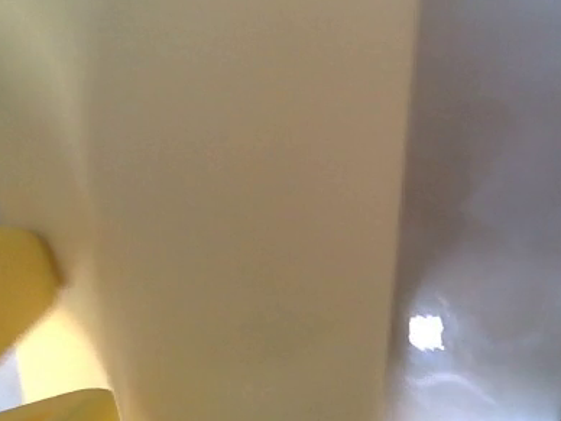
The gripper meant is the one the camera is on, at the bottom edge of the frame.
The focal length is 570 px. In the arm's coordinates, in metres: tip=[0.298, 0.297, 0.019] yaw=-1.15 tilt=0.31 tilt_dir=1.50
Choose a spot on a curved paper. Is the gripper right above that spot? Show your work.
Curved paper: pixel (217, 168)
Where the gripper would land: (363, 382)
Offset right in the picture ≈ -0.025 m
Offset up in the picture ≈ 0.039 m
Picture right, in the arm's axes = (cos(yaw), sin(yaw)) = (cos(-1.15), sin(-1.15)) = (0.408, -0.913)
Picture up, in the arm's axes = (-sin(yaw), cos(yaw)) = (0.913, 0.408)
Move = offset right × picture right + offset up × picture up = -0.025 × (0.408, -0.913) + 0.039 × (0.913, 0.408) = (0.025, 0.039) m
New position = tip + move = (0.298, 0.297) + (0.025, 0.039) = (0.323, 0.336) m
Length of the move = √(0.025² + 0.039²) = 0.046 m
Lined up (within 0.02 m)? 0.046 ≥ 0.02, so no
